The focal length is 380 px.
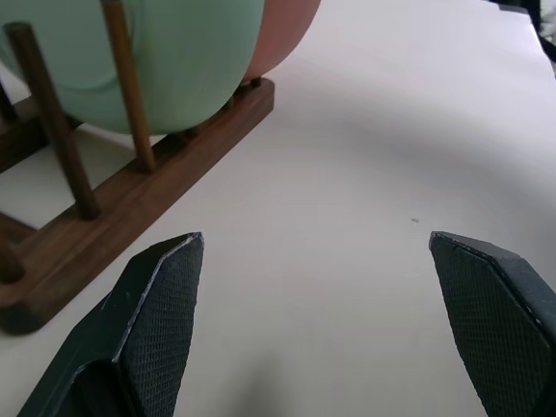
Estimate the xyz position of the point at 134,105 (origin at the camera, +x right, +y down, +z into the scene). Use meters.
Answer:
(-0.061, -0.044, 0.162)

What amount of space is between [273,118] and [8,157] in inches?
6.57

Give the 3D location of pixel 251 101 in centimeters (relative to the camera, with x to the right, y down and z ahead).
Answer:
(-1.8, -7.2, 25.7)

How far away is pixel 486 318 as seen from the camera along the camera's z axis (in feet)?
0.246

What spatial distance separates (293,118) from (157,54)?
5.65 inches

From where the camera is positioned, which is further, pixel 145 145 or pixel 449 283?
pixel 145 145

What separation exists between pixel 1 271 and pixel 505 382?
6.18 inches

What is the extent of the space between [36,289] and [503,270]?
0.151 meters

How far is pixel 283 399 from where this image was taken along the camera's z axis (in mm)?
134

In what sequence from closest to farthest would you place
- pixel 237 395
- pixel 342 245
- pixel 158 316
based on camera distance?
pixel 158 316
pixel 237 395
pixel 342 245

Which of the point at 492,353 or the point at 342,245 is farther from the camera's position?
the point at 342,245

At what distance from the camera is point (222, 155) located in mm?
239

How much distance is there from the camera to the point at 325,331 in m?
0.154

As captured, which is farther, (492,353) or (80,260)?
(80,260)

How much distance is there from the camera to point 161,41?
0.145 metres

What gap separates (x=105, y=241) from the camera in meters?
0.167

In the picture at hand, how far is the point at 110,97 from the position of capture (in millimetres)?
173

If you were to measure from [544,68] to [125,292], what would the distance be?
462mm

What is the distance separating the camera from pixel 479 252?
0.262ft

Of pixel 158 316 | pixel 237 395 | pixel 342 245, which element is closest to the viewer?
pixel 158 316

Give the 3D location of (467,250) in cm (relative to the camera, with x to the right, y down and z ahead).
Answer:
(4.2, 0.9, 8.4)

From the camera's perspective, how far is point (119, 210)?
17.3 centimetres

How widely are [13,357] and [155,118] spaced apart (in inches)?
4.50
